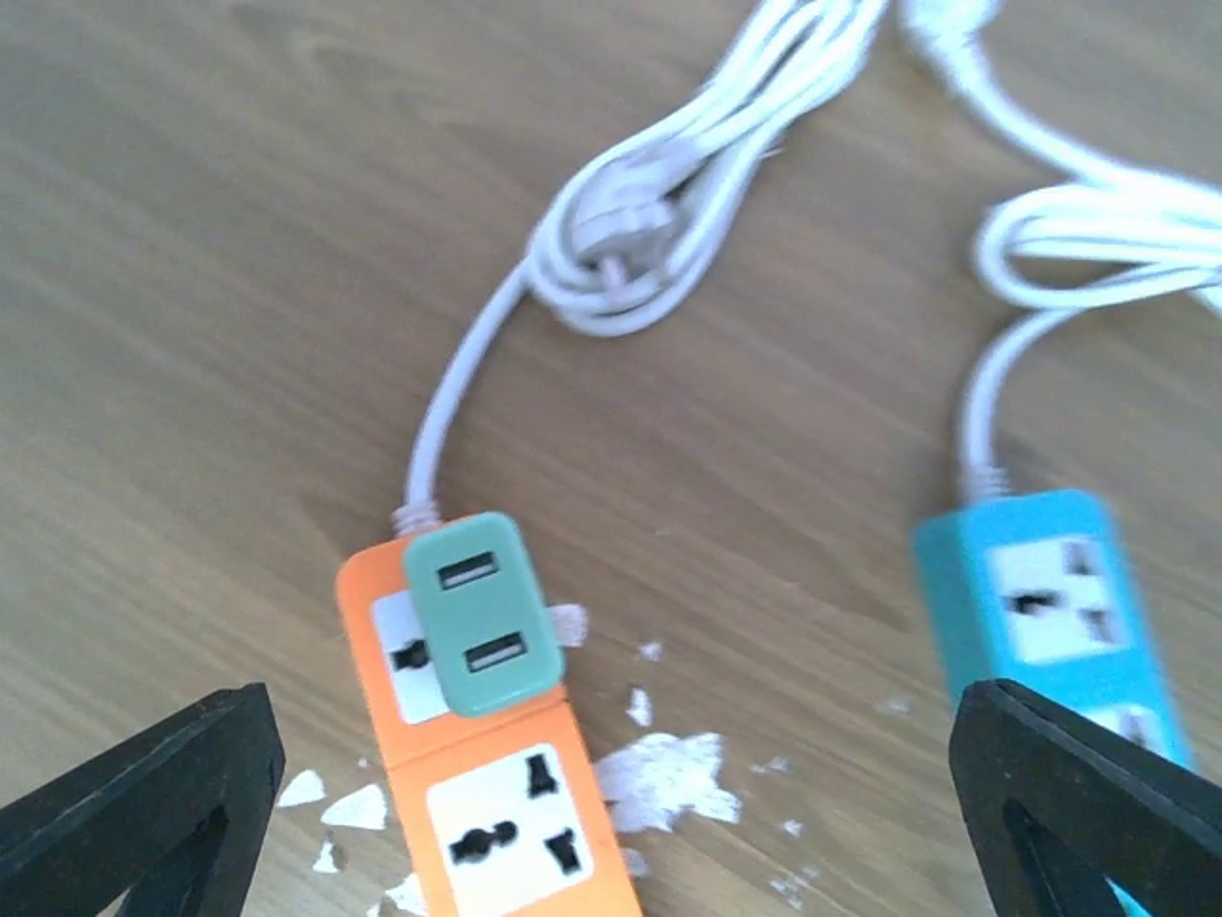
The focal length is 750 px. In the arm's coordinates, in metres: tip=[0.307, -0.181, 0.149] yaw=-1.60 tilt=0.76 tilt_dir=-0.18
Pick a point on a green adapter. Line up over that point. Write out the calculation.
Green adapter: at (480, 616)
Spot straight below the gripper: (559, 717)
Gap right in the picture ~ -0.019 m
Gap up in the picture ~ 0.021 m
Picture right, in the arm's axes = (cos(yaw), sin(yaw)) = (cos(-1.60), sin(-1.60)) = (-0.029, -1.000)
Picture up, in the arm's axes = (-sin(yaw), cos(yaw)) = (1.000, -0.029)
Move = gap right * picture right + gap up * picture up = -0.019 * (-0.029, -1.000) + 0.021 * (1.000, -0.029) = (0.022, 0.018) m
Target = tip + move = (0.307, -0.181) + (0.022, 0.018) = (0.329, -0.163) m
Length of the move = sqrt(0.022**2 + 0.018**2) = 0.028 m
Lined up to begin with (within 0.02 m)? 0.028 >= 0.02, so no
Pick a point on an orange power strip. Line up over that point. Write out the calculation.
Orange power strip: at (480, 805)
Spot straight below the gripper: (559, 717)
Gap right in the picture ~ -0.019 m
Gap up in the picture ~ -0.021 m
Picture right, in the arm's axes = (cos(yaw), sin(yaw)) = (cos(-1.60), sin(-1.60)) = (-0.029, -1.000)
Picture up, in the arm's axes = (-sin(yaw), cos(yaw)) = (1.000, -0.029)
Move = gap right * picture right + gap up * picture up = -0.019 * (-0.029, -1.000) + (-0.021) * (1.000, -0.029) = (-0.020, 0.020) m
Target = tip + move = (0.307, -0.181) + (-0.020, 0.020) = (0.287, -0.161) m
Length of the move = sqrt((-0.020)**2 + 0.020**2) = 0.028 m
Lined up to begin with (within 0.02 m)? 0.028 >= 0.02, so no
